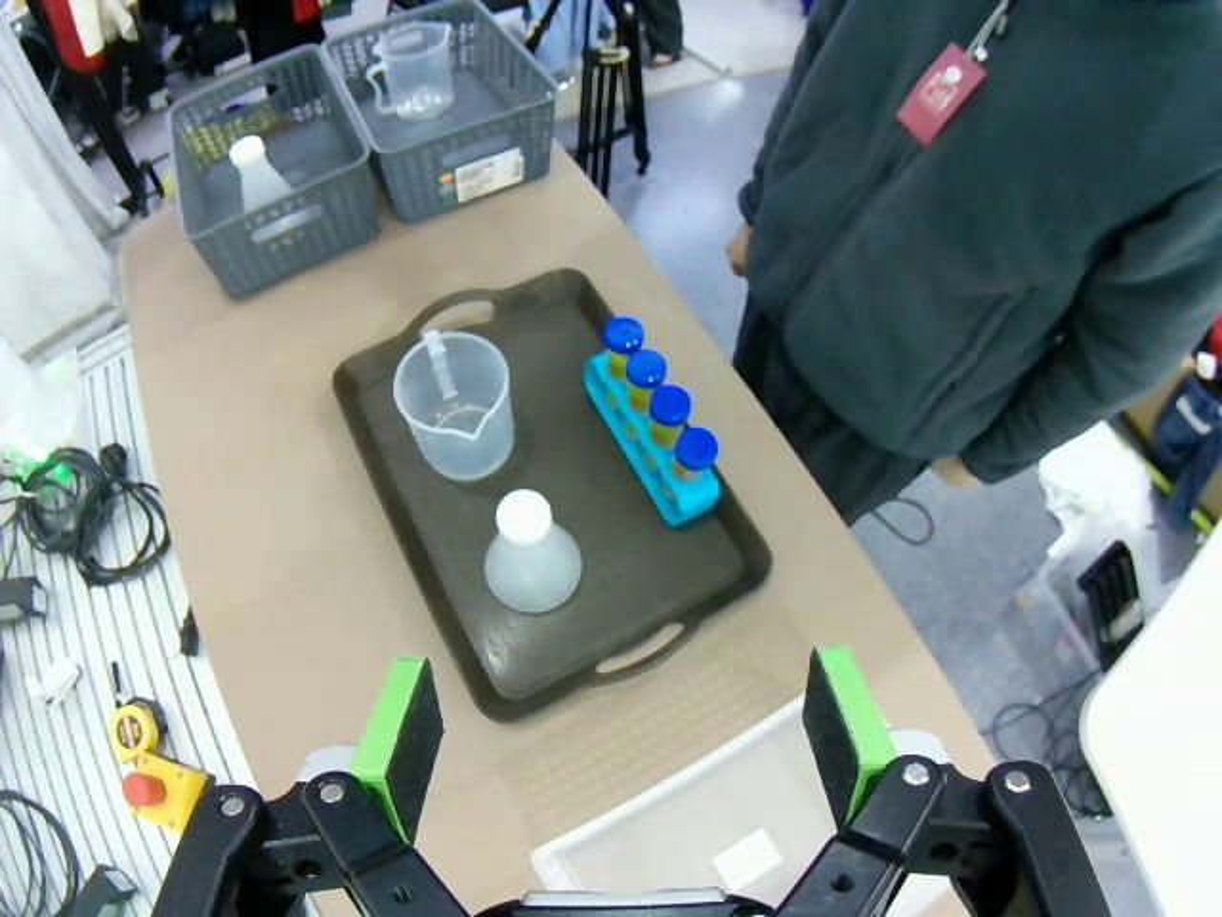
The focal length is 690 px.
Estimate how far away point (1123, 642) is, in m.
1.334
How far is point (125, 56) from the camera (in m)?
1.829
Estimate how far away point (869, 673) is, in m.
0.589
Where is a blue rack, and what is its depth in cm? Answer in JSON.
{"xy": [680, 501], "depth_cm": 58.6}
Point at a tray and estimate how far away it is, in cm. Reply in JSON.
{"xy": [655, 577], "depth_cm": 61.4}
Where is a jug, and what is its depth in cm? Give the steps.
Pixel: (451, 381)
Edge pixels: (453, 333), (453, 478)
Span in the image = 478 - 333 = 145 px
Physical span ~ 12.8 cm
Distance from the camera = focal length * physical span / span in the image = 690 * 12.8 / 145 = 60.9 cm
